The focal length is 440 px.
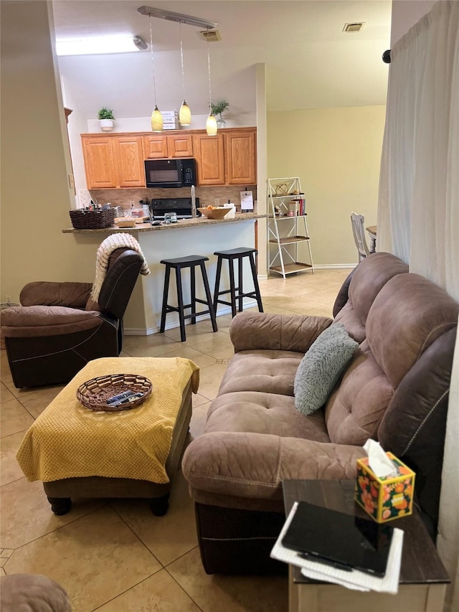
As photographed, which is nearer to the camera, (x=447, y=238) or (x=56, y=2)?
(x=447, y=238)

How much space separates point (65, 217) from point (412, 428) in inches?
145

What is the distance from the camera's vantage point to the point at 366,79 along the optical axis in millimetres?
5777

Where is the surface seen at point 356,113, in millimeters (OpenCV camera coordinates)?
(1837, -2785, 6289)

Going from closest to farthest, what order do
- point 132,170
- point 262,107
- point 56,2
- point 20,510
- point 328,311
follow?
point 20,510 → point 56,2 → point 328,311 → point 262,107 → point 132,170

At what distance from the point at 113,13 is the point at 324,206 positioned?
150 inches

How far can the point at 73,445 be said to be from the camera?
5.93 feet

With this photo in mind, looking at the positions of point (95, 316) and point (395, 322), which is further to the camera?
point (95, 316)

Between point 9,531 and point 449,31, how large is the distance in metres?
2.73

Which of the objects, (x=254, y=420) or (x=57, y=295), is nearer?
(x=254, y=420)

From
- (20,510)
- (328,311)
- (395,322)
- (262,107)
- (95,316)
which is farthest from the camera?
(262,107)

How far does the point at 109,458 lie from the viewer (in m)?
1.81

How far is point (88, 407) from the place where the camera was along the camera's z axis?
1919 millimetres

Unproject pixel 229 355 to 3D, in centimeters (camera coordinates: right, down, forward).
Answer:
(0, 42, 366)

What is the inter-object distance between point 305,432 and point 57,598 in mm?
1000

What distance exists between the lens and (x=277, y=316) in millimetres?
2572

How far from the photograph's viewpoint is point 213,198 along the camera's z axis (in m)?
7.10

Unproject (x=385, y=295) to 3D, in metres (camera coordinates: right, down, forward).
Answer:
(0.61, -0.04, 1.71)

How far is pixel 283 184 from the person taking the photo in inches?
259

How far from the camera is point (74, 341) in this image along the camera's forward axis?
311 cm

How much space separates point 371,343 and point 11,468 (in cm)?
194

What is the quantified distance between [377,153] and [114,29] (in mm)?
3901

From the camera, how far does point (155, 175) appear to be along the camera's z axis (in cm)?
673
